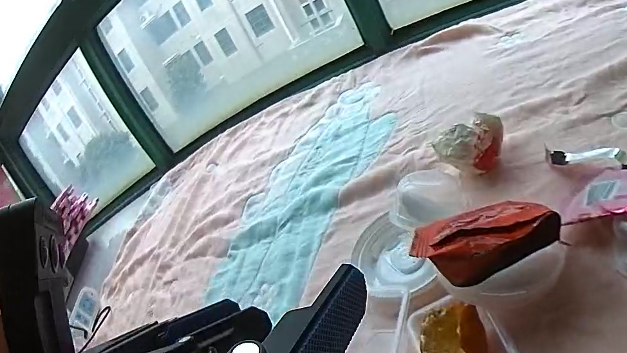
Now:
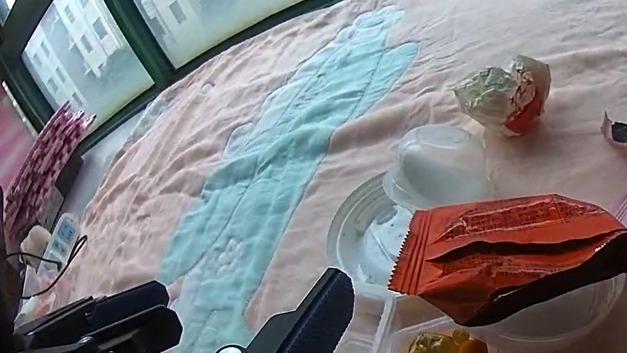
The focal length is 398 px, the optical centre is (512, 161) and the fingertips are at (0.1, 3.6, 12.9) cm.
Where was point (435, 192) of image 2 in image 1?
[428, 218]
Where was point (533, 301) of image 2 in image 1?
[502, 265]
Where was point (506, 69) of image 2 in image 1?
[468, 124]
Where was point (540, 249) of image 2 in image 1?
[500, 230]
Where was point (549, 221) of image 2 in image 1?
[505, 214]
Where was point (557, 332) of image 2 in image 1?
[522, 287]
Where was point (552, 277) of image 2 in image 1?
[509, 243]
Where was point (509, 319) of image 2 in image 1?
[488, 281]
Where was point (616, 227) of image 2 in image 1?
[547, 211]
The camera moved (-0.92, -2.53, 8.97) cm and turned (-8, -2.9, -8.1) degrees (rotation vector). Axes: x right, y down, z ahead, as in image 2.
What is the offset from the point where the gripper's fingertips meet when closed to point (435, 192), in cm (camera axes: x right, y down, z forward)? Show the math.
Match in image 1: (428, 218)
Lens distortion: small
With the camera's turn undone = (428, 218) rotated by (8, 2.9, 8.1) degrees = (446, 151)
Disparity in y = 151 - 192 = -41 px
Pixels from centre = 151 - 161 = -10 px
Depth = (focal length * move down - pixels from centre * move ahead) / disparity = (398 * (-2.53) - (-10) * 8.97) / (-41) = (-1006.94 - (-89.7)) / (-41) = -917.24 / (-41) = 22.4 cm
Right of the camera = (x - centre x) * depth / focal length = (435 - 512) * 22.4 / 398 = -4.3 cm
Down from the camera = (y - centre y) * depth / focal length = (192 - 161) * 22.4 / 398 = 1.7 cm
Offset = (right, down, depth) - fingertips = (-4.3, 1.7, 22.4) - (0.1, 3.6, 12.9) = (-4.4, -1.9, 9.5) cm
Is that point where the fingertips would close? no
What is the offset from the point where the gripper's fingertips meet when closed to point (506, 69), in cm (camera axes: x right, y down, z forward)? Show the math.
Match in image 1: (468, 124)
Lens distortion: small
With the camera's turn undone = (468, 124) rotated by (8, 2.9, 8.1) degrees = (497, 63)
Disparity in x = 497 - 506 = -9 px, too small to triangulate
Depth ≈ 26.3 cm
Right of the camera = (x - centre x) * depth / focal length = (506 - 512) * 26.3 / 398 = -0.4 cm
Down from the camera = (y - centre y) * depth / focal length = (69 - 161) * 26.3 / 398 = -6.1 cm
Offset = (right, down, depth) - fingertips = (-0.4, -6.1, 26.3) - (0.1, 3.6, 12.9) = (-0.5, -9.7, 13.4) cm
Is that point where the fingertips would close? no
